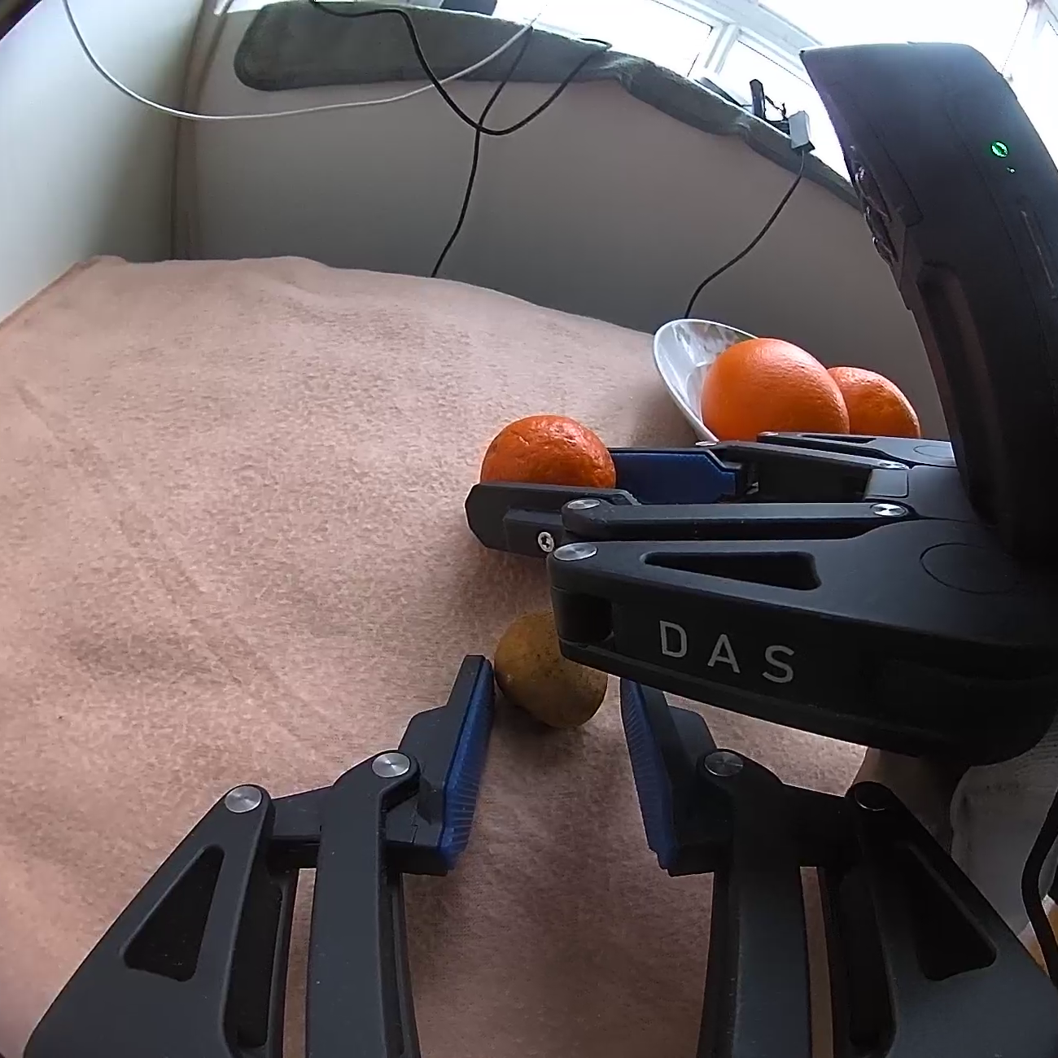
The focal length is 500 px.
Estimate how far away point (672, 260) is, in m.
0.392
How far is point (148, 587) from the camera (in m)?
0.102
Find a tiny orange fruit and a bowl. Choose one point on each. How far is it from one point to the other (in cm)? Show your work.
Tiny orange fruit: pixel (542, 449), depth ≈ 13.8 cm
Bowl: pixel (687, 347), depth ≈ 24.7 cm
Difference across the image ≈ 10.7 cm
Depth difference = 24.7 - 13.8 = 10.9 cm
Straight-line distance = √(difference across the image² + depth difference²) = √(10.7² + 10.9²) = 15.3 cm
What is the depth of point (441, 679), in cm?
12.1
